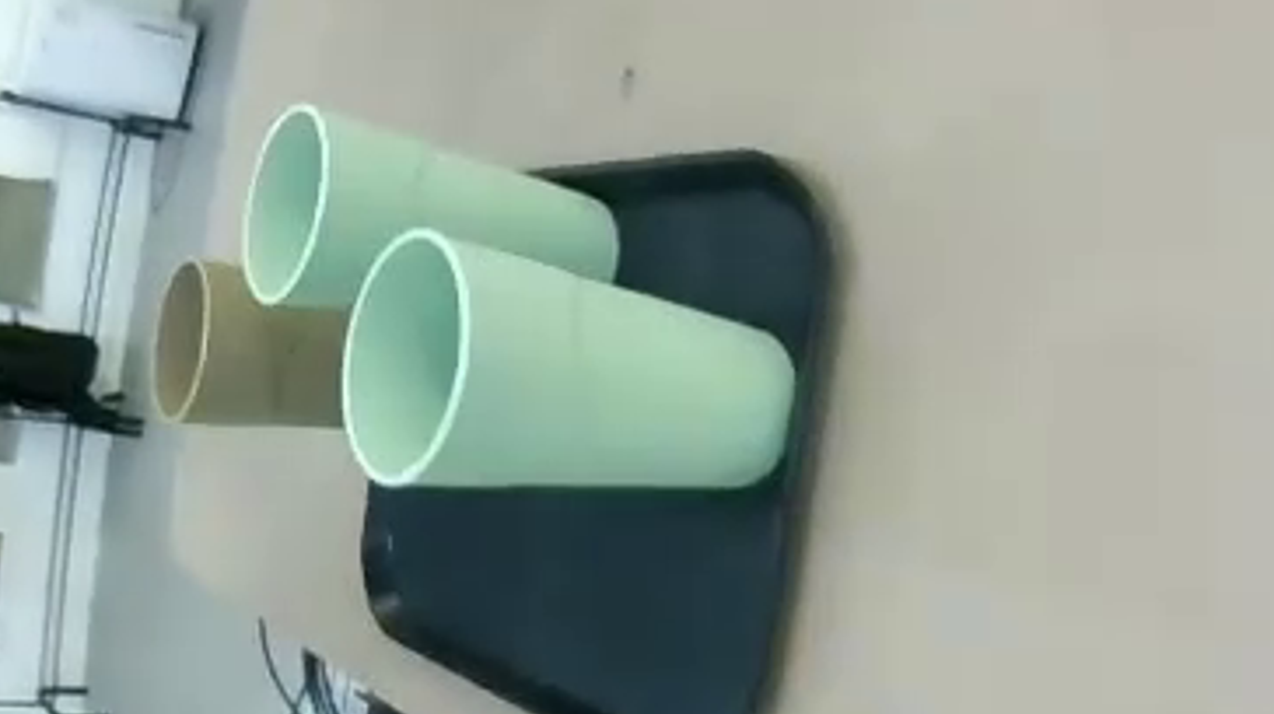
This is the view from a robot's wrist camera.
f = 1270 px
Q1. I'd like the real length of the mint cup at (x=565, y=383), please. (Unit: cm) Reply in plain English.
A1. The longest side of the mint cup at (x=565, y=383) is approximately 17cm.

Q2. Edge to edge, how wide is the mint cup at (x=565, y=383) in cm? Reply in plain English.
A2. The real width of the mint cup at (x=565, y=383) is roughly 7cm.

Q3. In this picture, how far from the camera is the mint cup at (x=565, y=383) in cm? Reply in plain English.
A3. The distance from the camera to the mint cup at (x=565, y=383) comes out to 41cm.

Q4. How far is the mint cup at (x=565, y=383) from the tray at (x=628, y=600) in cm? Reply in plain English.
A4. From the mint cup at (x=565, y=383) to the tray at (x=628, y=600) it is 18cm.

